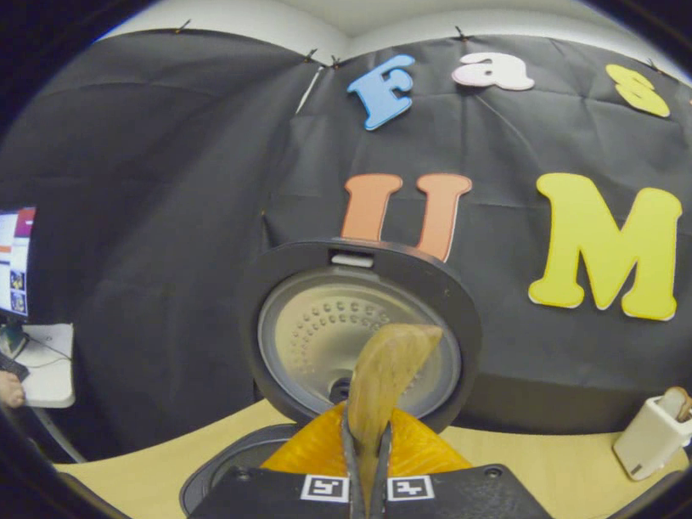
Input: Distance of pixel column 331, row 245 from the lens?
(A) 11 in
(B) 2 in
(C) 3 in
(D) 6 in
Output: (D)
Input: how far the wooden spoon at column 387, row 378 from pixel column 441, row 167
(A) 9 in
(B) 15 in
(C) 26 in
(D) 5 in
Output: (C)
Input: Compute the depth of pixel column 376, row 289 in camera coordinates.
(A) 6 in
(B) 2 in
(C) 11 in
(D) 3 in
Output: (A)
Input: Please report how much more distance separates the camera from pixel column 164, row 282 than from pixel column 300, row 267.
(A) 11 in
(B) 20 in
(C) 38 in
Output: (B)
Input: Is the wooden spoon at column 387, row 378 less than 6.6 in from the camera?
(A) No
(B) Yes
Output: (B)
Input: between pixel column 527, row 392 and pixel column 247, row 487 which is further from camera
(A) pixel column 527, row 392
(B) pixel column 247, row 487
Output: (A)
